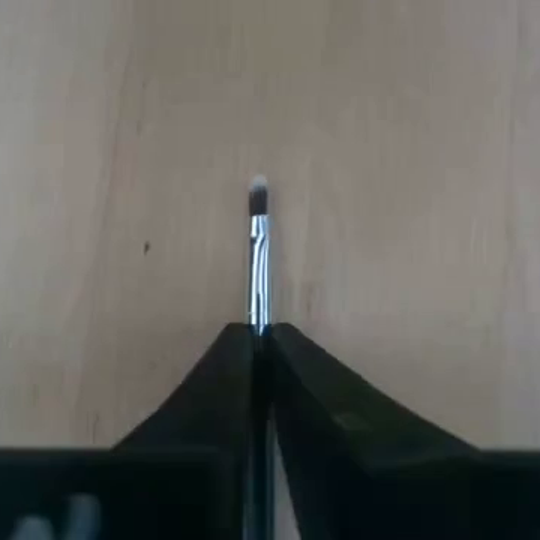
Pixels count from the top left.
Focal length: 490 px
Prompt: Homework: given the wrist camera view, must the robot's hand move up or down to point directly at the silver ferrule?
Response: Up.

